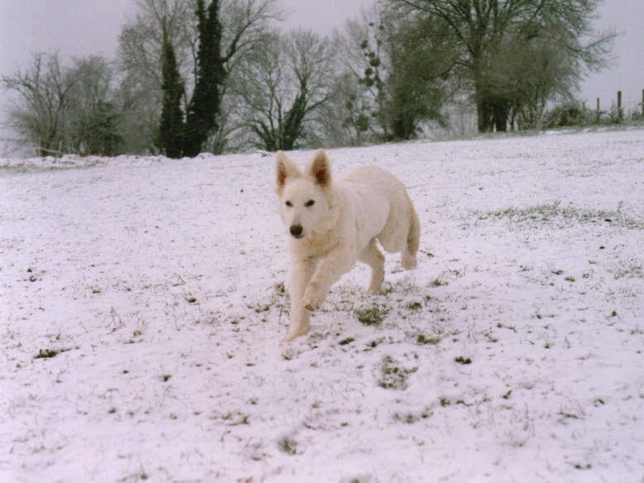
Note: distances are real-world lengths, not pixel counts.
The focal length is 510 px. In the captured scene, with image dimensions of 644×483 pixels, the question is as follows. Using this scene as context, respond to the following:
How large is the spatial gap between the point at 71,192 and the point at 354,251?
12141mm

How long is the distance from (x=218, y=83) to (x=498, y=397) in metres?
37.4

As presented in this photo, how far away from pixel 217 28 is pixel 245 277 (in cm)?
3464

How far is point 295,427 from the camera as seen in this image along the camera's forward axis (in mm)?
3163

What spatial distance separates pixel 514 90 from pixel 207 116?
67.0 feet

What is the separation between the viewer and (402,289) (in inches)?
227

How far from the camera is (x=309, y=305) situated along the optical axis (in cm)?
435

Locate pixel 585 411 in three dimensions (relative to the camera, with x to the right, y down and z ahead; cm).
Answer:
(162, 104, 314)

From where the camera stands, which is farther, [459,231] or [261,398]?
[459,231]

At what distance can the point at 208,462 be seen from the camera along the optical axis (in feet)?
9.40

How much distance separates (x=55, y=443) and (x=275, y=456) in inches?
53.5

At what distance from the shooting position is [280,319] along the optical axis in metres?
4.98

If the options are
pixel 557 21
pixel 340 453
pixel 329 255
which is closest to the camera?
pixel 340 453

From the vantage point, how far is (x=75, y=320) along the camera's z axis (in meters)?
5.12

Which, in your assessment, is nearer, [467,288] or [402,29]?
[467,288]

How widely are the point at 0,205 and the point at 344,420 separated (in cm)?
1295

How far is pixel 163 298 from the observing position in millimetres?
5860

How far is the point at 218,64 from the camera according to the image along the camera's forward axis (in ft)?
122

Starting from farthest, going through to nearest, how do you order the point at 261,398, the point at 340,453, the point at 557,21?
the point at 557,21
the point at 261,398
the point at 340,453

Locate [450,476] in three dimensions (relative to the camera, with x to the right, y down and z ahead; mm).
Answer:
(674, 1238, 2681)

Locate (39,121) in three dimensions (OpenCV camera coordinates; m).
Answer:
(-18.77, -7.96, 33.63)

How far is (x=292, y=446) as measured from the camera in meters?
3.00

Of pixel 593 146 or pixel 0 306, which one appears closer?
pixel 0 306
